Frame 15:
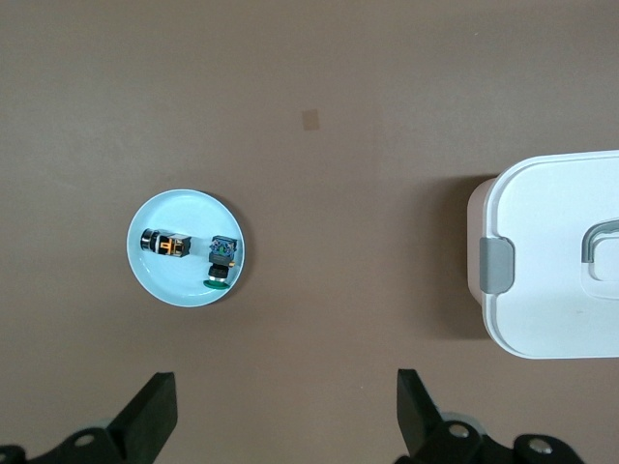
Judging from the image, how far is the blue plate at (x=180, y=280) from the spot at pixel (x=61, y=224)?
0.212 metres.

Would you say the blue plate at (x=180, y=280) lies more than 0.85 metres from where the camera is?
No.

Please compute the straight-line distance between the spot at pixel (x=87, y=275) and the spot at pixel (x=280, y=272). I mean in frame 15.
0.317 metres.

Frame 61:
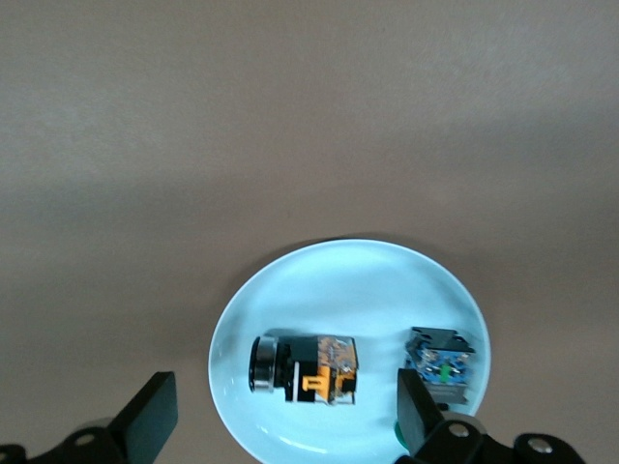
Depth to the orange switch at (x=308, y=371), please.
0.224 metres.

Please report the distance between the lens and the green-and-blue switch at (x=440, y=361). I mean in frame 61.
0.233 metres.

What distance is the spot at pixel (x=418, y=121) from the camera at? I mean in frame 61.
0.222 metres.

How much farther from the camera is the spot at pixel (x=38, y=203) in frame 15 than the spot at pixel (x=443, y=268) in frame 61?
0.367 metres.

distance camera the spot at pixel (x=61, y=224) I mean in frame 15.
0.597 metres.

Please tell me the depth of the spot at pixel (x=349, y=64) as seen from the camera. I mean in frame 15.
0.543 metres.

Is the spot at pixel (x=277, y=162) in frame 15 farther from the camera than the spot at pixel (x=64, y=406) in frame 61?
Yes.

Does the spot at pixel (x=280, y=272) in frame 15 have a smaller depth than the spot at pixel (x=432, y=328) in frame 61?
No.

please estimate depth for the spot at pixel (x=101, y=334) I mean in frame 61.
0.253 metres.

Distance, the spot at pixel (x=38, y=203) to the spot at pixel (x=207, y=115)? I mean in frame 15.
0.311 metres.

